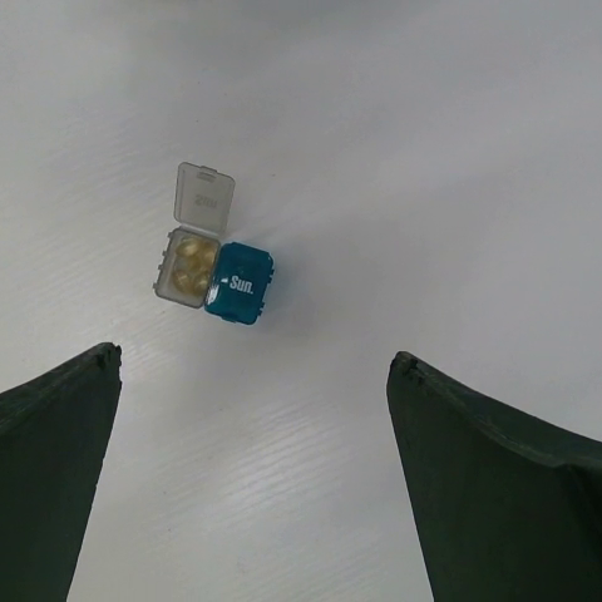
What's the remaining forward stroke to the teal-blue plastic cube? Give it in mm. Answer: 94
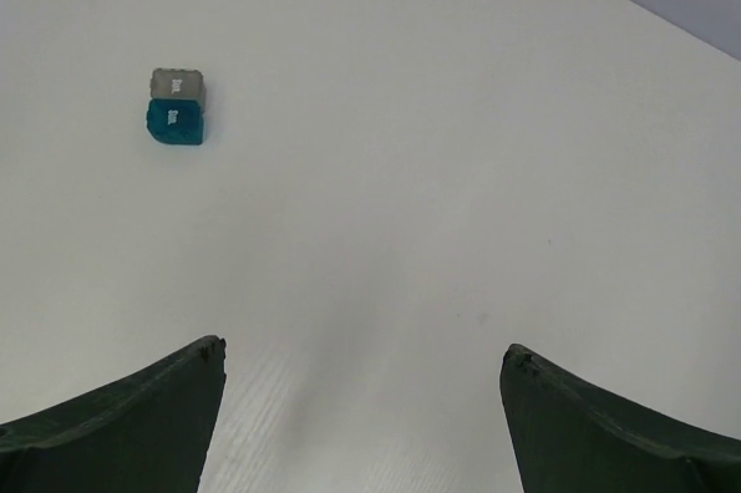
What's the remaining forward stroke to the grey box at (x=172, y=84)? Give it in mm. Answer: 292
